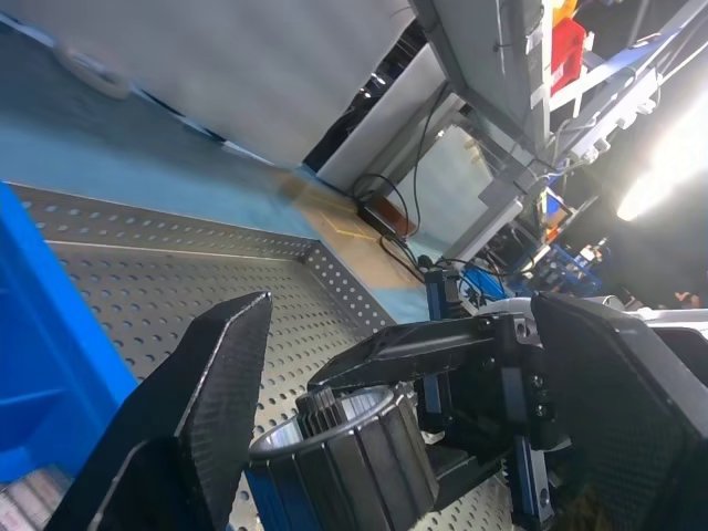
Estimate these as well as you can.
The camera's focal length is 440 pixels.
camera-to-point at <387, 462> distance - 0.094 m
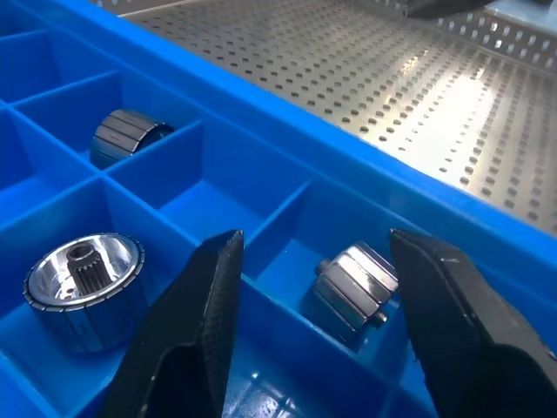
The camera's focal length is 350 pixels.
camera-to-roller @ <355, 290> distance - 0.114 m
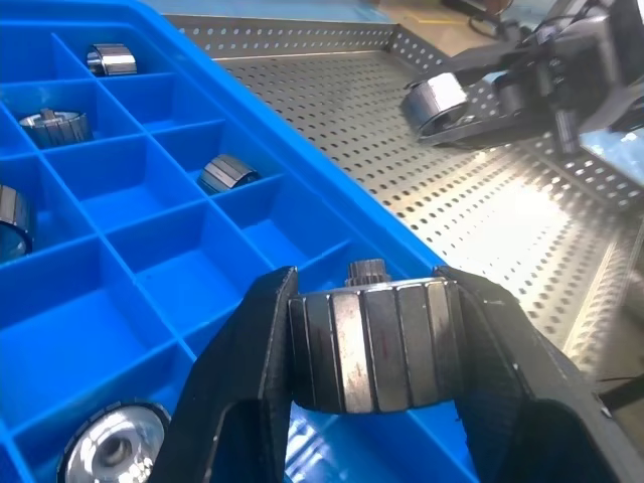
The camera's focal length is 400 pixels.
camera-to-roller @ <373, 341> distance - 0.078 m
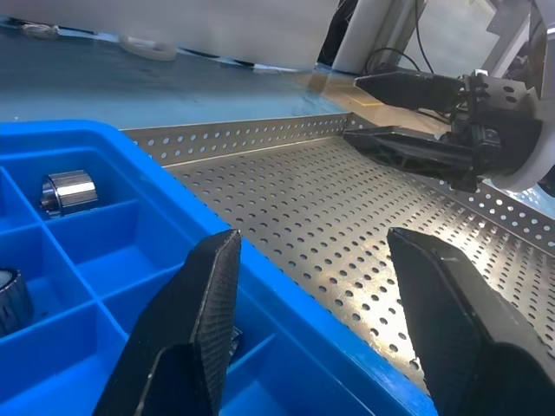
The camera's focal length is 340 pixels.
camera-to-point at <93, 126> distance - 0.216 m
